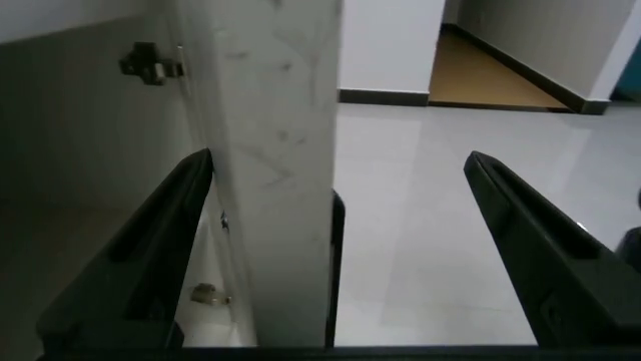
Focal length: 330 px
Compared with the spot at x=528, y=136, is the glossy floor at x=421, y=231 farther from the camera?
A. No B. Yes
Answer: A.
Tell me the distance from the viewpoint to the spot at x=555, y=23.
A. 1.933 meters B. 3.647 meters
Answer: A.
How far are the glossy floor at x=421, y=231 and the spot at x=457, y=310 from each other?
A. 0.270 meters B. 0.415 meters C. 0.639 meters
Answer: A.
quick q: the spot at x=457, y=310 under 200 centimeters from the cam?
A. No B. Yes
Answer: B.
